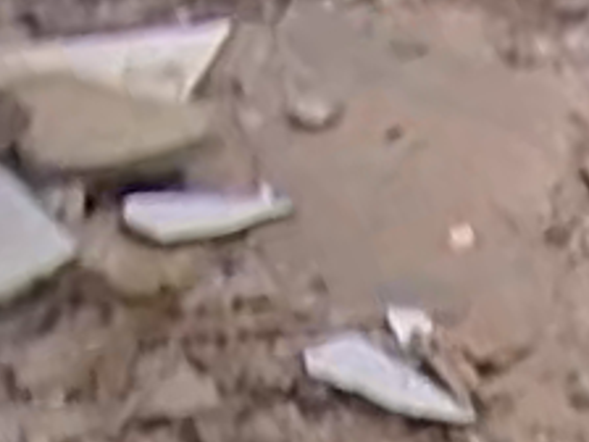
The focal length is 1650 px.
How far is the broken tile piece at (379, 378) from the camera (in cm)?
82.6
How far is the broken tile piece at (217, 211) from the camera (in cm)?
91.2
